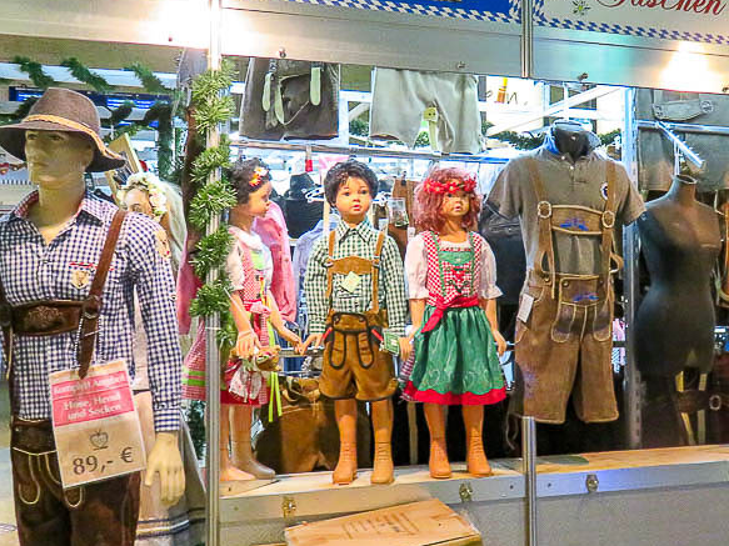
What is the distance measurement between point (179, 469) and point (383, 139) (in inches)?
91.6

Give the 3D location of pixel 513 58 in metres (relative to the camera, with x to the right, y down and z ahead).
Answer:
(0.58, -0.84, 3.61)

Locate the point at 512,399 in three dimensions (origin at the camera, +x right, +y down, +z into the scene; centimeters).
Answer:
(58, 50, 366)

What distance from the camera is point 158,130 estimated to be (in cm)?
467

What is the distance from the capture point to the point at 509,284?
4.10m

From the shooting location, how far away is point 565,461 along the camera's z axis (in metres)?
3.55

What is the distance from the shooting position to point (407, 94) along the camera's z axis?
12.6ft

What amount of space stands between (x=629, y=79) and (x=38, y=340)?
2.43 m

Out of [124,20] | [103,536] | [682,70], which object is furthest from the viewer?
[682,70]

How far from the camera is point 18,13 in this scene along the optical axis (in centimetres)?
307

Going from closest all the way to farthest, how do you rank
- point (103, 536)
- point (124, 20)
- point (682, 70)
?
point (103, 536) → point (124, 20) → point (682, 70)

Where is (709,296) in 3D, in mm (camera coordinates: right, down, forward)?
(1469, 102, 3873)

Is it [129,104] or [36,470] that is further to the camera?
[129,104]

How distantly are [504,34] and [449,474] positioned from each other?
169cm

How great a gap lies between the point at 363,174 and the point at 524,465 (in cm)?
120

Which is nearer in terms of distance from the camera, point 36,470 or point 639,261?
point 36,470

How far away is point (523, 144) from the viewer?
13.9 ft

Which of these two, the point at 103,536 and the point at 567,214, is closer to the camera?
the point at 103,536

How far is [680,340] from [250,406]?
1798mm

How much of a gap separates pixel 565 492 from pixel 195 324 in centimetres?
147

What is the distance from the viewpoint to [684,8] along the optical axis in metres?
3.79

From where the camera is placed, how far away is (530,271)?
11.6 feet

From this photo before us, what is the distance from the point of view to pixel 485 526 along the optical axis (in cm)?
329
